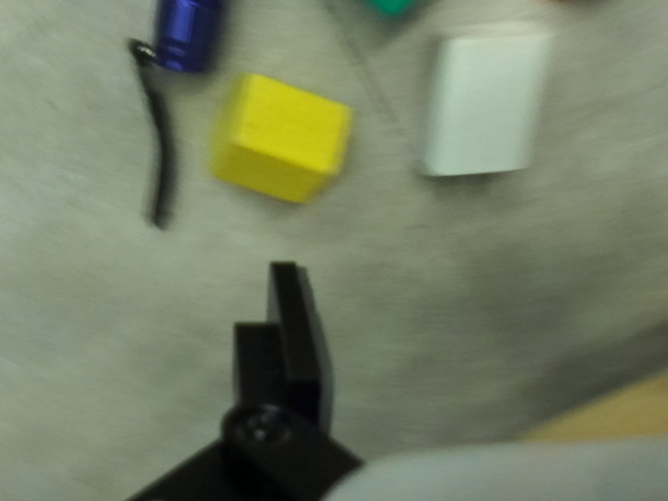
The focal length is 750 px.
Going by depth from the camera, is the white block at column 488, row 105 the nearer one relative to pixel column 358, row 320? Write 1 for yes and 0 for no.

1

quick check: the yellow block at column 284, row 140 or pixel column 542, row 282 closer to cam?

the yellow block at column 284, row 140

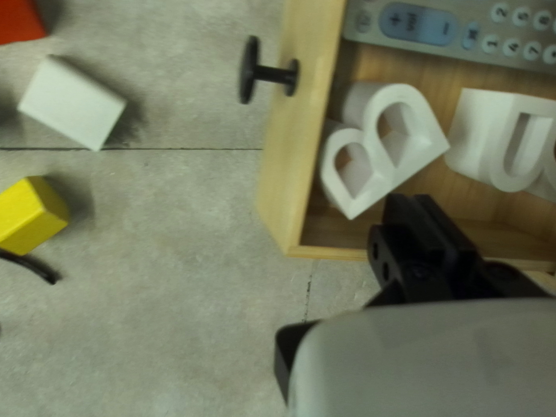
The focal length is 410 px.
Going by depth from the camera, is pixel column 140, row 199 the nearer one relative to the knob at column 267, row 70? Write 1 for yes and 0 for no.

0

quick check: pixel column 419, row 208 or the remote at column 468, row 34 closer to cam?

pixel column 419, row 208

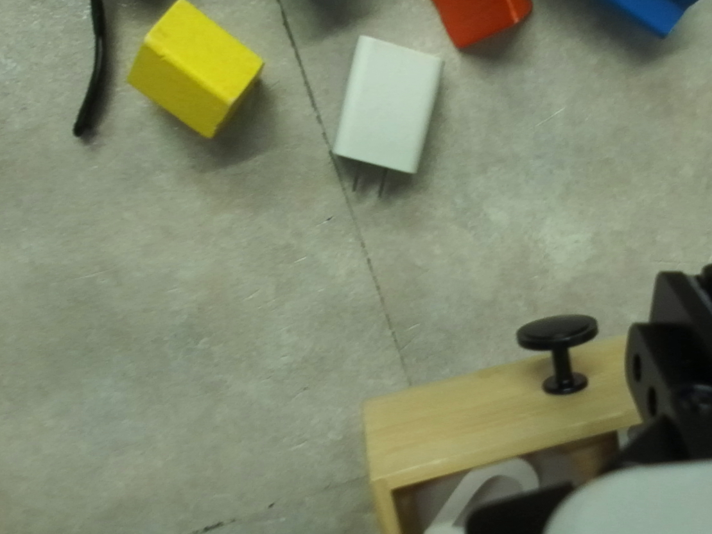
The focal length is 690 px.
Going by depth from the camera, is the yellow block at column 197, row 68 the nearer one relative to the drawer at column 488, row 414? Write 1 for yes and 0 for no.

0

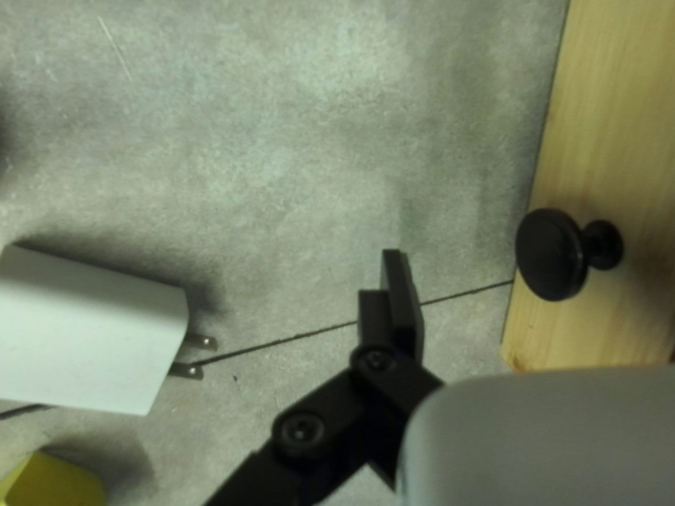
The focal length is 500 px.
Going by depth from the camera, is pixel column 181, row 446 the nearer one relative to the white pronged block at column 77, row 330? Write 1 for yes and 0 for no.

0

